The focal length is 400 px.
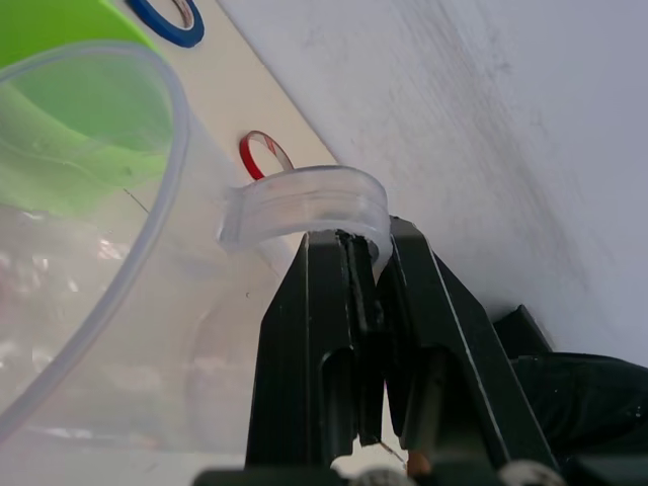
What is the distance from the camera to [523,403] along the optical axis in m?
0.064

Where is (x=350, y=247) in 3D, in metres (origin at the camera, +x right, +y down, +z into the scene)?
(0.005, 0.001, 0.073)

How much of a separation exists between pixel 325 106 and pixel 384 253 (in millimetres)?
628

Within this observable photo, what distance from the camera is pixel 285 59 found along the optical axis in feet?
2.071

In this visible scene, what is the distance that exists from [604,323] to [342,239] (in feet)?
2.989

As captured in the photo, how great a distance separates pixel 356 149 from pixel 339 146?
1.19 inches

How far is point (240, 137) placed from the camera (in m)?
0.468

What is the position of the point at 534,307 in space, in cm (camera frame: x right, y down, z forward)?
(42.3, 13.4, 78.9)

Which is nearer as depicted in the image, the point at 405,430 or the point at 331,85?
the point at 405,430

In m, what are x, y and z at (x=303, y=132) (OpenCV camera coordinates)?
(-0.032, -0.176, 0.648)

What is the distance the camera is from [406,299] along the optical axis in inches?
2.49

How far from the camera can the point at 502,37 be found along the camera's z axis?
0.540 meters

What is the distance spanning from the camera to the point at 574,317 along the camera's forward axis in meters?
0.784

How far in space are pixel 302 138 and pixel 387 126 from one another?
0.476ft

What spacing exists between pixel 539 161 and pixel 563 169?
39mm

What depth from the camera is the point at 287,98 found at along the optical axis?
0.664 m

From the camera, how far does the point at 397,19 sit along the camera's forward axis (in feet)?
1.883

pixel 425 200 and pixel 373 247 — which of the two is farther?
pixel 425 200

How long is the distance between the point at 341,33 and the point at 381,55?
68 mm

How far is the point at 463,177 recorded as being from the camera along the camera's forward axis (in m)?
0.682

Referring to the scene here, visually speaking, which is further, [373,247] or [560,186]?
[560,186]
